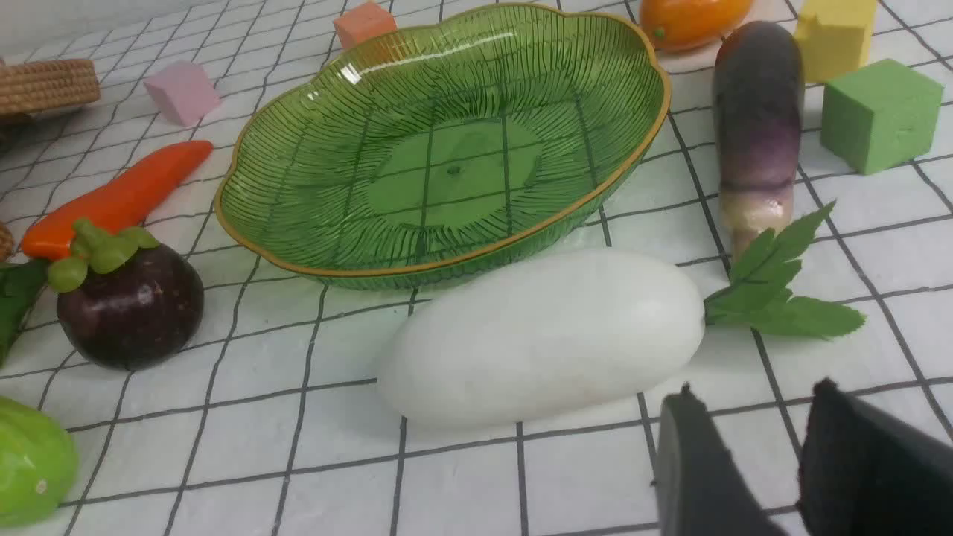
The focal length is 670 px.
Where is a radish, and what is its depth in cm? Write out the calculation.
Pixel: (543, 335)
Edge pixels: (377, 375), (791, 278)
Apparent span = √((791 − 377)² + (375 − 278)²) = 425 px
Real span ≈ 15.6 cm
Distance = focal length × real span ÷ apparent span = 670 × 15.6 ÷ 425 = 24.6 cm
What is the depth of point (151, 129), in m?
0.54
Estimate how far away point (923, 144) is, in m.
0.31
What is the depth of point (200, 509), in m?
0.27
